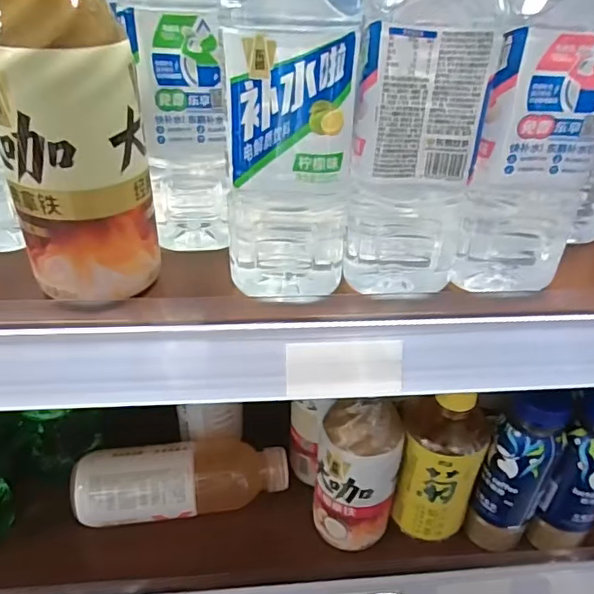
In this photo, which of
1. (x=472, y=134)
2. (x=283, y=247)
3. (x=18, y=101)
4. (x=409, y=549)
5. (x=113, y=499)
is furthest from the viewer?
(x=409, y=549)

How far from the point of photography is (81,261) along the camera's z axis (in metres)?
0.271

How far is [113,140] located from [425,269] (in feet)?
0.585

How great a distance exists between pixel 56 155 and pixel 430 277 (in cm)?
20.4

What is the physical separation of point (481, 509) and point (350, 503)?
122mm

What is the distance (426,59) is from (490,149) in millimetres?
60

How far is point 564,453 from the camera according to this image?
0.410 meters

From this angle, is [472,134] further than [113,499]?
No

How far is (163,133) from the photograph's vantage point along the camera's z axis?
303 mm

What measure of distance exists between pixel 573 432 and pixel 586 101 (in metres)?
0.262

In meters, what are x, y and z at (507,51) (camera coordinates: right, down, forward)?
(0.097, -0.113, 0.248)

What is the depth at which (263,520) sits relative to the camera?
531 mm

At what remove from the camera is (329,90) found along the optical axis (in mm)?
237

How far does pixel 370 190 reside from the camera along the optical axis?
0.280 metres

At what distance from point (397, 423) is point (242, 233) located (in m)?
0.213

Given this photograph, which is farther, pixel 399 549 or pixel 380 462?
pixel 399 549

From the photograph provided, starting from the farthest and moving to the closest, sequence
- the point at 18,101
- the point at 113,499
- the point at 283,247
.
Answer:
the point at 113,499 > the point at 283,247 > the point at 18,101

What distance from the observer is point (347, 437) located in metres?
0.410

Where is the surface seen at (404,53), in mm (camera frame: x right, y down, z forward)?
(47, -106, 237)

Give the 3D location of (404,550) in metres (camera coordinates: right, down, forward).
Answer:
(0.105, 0.247, 0.501)

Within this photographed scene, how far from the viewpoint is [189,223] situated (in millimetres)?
353

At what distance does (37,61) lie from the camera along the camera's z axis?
22.1cm
